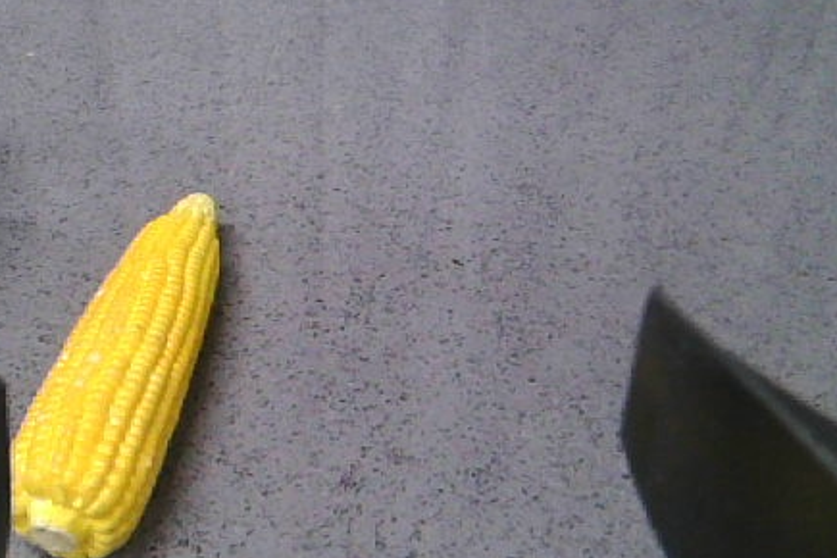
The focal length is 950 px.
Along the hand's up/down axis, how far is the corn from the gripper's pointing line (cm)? Down 13.4 centimeters.
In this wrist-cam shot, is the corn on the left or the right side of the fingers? Left.
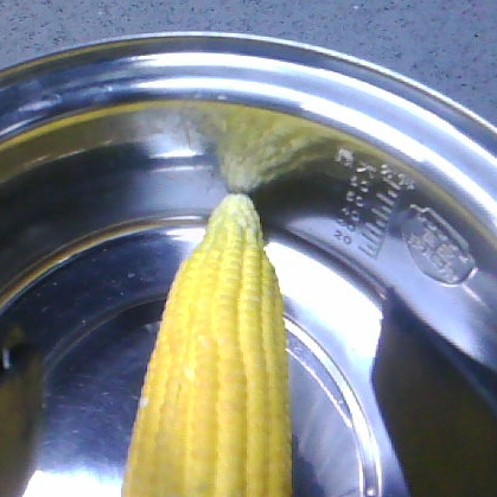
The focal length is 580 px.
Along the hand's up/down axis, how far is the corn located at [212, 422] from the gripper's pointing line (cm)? Down 2.2 centimeters.
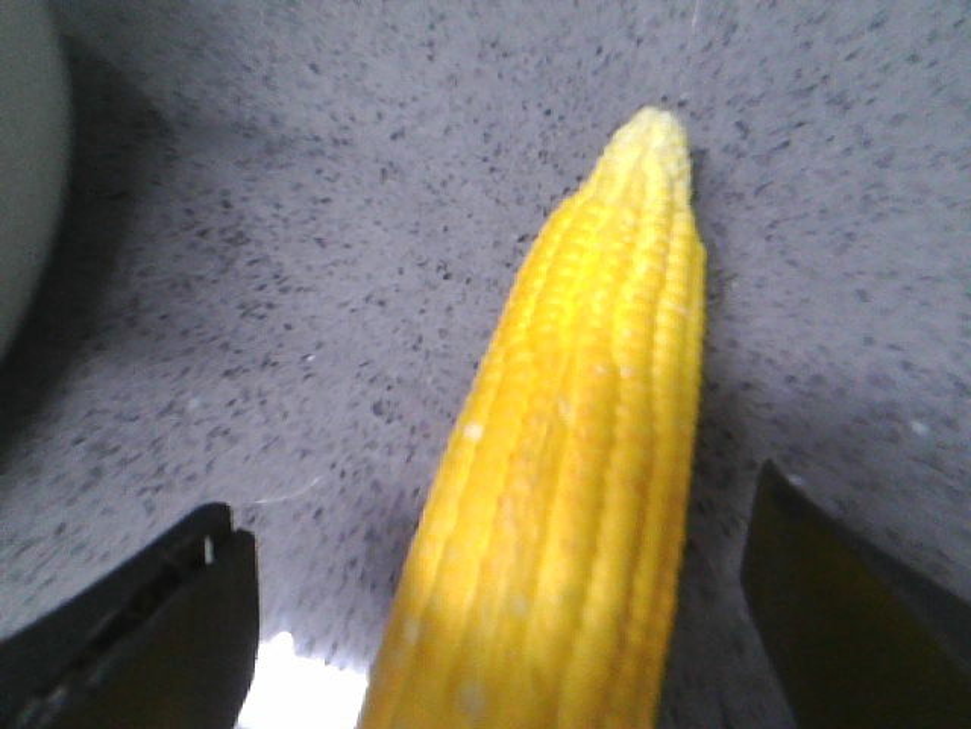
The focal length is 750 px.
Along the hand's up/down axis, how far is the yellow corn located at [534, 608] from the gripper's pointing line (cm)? Down 1.3 centimeters.
